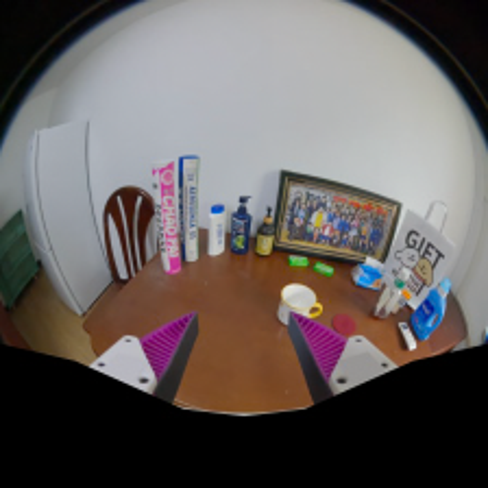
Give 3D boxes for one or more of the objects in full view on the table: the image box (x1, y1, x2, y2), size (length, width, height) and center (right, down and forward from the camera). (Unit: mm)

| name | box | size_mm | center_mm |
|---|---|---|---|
| white mug | [277, 283, 322, 325] | [146, 98, 92] | [168, 182, 504] |

